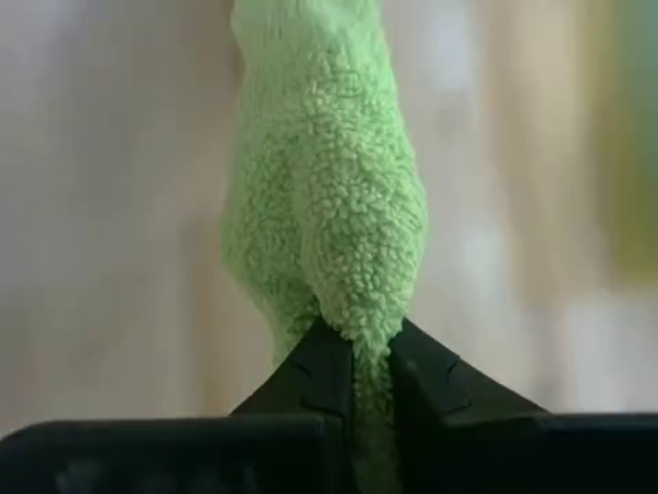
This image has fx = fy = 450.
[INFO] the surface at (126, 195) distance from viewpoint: 154 mm
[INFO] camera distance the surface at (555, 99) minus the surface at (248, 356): 83 mm
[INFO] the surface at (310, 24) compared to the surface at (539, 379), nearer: the surface at (310, 24)
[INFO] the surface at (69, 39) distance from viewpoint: 151 mm
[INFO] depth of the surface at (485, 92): 227 mm
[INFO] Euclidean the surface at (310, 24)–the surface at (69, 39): 93 mm
